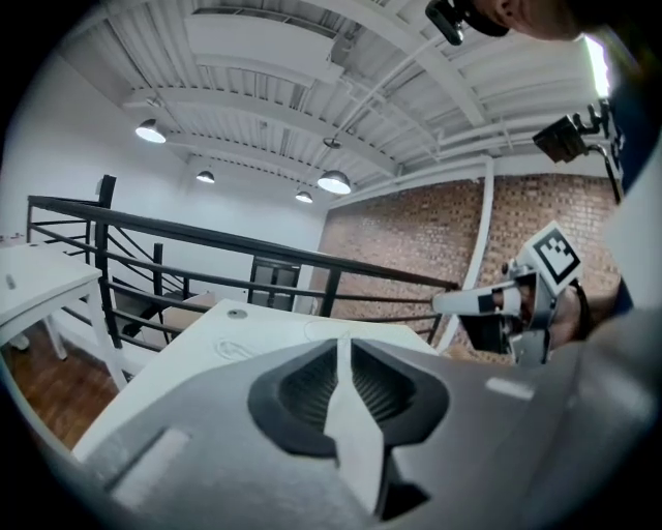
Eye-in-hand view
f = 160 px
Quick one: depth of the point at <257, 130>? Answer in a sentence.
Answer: I'd say 7.9 ft.
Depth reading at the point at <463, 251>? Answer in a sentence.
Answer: It's about 5.0 ft away.
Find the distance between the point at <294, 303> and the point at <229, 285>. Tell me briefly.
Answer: About 17.5 ft.
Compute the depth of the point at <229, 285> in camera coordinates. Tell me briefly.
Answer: Roughly 2.3 ft.
